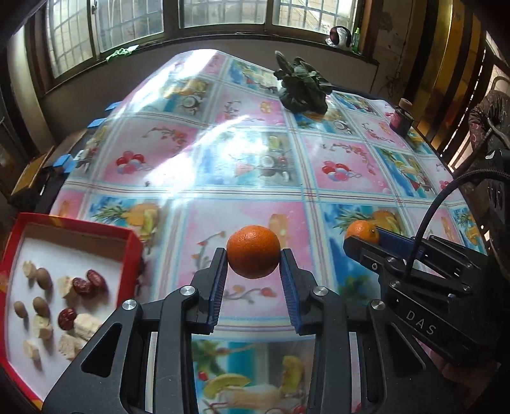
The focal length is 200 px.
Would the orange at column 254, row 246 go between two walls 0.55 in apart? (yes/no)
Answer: no
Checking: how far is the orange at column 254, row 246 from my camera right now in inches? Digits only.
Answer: 4.3
